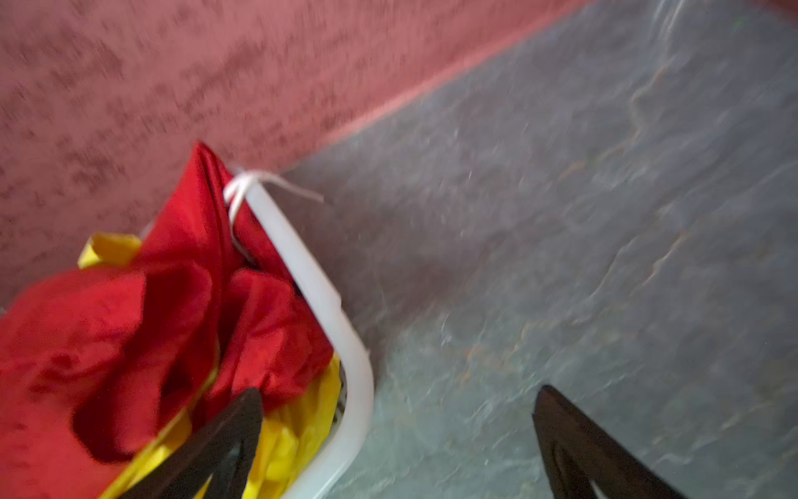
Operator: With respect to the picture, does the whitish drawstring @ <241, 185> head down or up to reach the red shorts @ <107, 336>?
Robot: Down
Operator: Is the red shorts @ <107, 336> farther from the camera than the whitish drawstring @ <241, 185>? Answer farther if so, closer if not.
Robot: Closer
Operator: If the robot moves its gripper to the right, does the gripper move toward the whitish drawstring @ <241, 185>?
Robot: No
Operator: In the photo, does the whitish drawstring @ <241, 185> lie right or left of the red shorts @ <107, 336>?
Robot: Right
